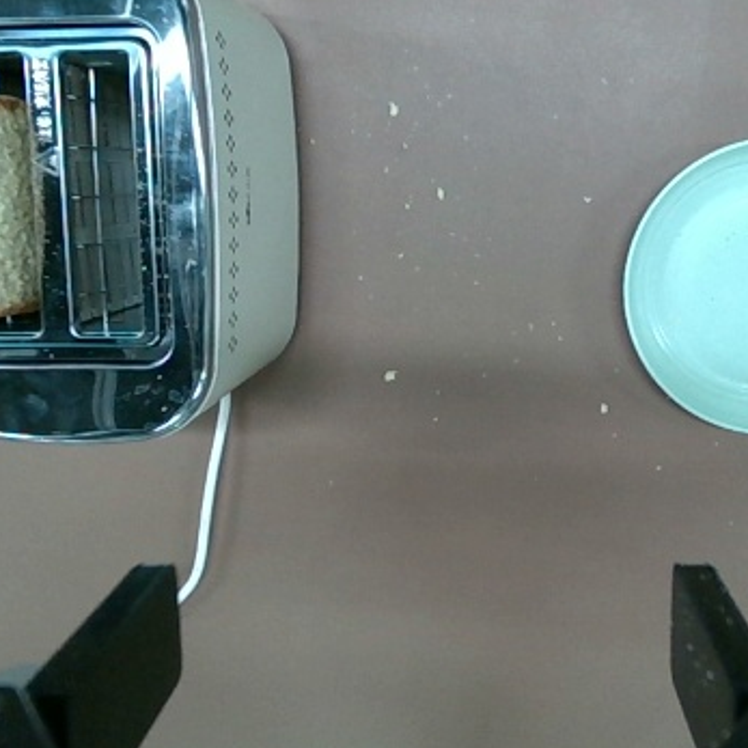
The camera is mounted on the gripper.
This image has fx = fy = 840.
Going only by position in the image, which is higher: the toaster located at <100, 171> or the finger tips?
the toaster located at <100, 171>
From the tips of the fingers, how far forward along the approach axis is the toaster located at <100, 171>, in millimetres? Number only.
272
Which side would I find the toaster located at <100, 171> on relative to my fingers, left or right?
left
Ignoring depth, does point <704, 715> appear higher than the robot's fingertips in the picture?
no
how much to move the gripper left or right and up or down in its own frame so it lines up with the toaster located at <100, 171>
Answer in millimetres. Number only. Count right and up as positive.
[-186, 87]
